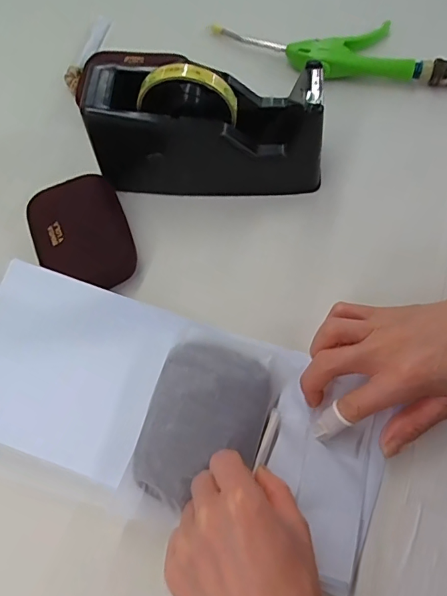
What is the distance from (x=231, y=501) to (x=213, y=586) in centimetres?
4.3

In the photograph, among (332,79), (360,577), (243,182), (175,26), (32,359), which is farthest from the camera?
(175,26)

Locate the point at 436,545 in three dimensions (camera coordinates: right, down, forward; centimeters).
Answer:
(14.5, 16.8, 31.2)

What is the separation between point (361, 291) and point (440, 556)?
244mm

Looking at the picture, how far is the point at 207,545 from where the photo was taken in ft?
0.821

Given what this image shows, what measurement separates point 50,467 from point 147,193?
0.812ft

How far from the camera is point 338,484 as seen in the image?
1.061 feet

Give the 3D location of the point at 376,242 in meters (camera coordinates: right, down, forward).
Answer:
(0.165, -0.060, 0.493)

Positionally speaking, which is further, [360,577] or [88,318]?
[88,318]

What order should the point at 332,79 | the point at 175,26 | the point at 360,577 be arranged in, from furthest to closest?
the point at 175,26 → the point at 332,79 → the point at 360,577

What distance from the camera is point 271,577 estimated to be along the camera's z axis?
0.776ft

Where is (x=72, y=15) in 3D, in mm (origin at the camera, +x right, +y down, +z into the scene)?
(-381, -713, 1156)

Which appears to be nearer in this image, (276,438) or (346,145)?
(276,438)

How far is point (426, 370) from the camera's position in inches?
11.62

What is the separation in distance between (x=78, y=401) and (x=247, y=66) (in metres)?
0.395

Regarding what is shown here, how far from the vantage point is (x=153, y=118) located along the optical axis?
36.6 centimetres

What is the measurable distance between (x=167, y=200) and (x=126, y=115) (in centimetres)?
8.7

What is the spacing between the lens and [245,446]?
12.75 inches

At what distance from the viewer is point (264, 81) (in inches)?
20.08

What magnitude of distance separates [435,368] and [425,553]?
0.420 ft

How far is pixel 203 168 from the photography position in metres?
0.404

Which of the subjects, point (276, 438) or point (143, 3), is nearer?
point (276, 438)

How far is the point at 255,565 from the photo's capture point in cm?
23.9
